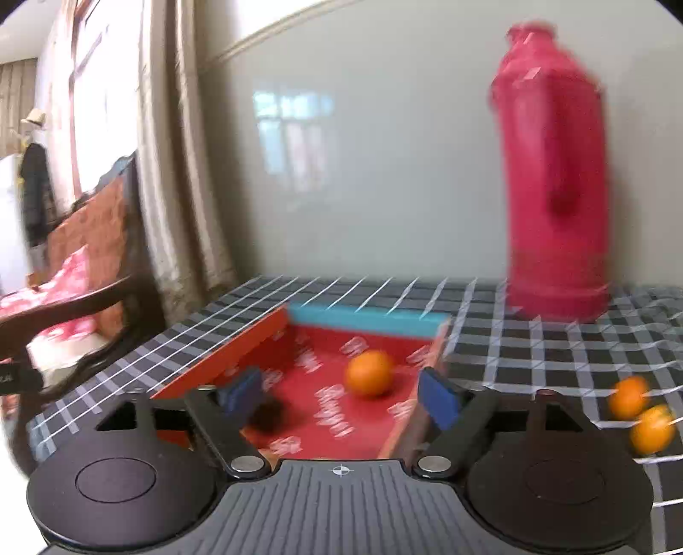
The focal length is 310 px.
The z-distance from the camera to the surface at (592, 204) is 249mm.
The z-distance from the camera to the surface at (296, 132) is 537mm.
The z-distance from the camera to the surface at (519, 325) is 316mm.
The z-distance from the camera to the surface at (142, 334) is 693mm.
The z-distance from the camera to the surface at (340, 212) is 555mm.
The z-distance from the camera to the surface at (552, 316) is 309mm.
